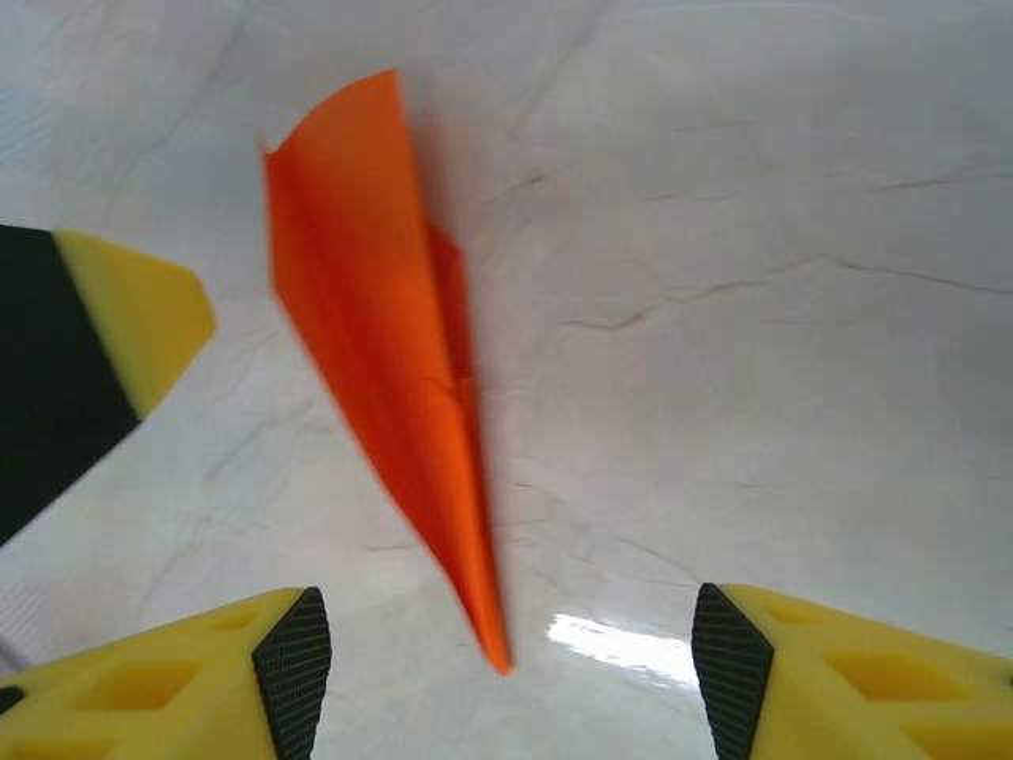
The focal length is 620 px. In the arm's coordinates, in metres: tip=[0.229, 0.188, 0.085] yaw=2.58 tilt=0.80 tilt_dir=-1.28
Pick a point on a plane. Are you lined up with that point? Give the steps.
Plane: pixel (388, 350)
Where the gripper would land, going straight down: (701, 527)
Error right in the image: about -0.100 m
Error up in the image: about 0.050 m
Image right, in the arm's axes = (cos(yaw), sin(yaw)) = (cos(2.58), sin(2.58)) = (-0.846, 0.533)
Image up, in the arm's axes = (-sin(yaw), cos(yaw)) = (-0.533, -0.846)
Move = error right * image right + error up * image up = -0.100 * (-0.846, 0.533) + 0.050 * (-0.533, -0.846) = (0.058, -0.096) m
Goal = tip + move = (0.229, 0.188) + (0.058, -0.096) = (0.287, 0.092) m
Distance to move = sqrt(0.058^2 + (-0.096)^2) = 0.112 m
Lined up (within 0.02 m)? 0.112 >= 0.02, so no
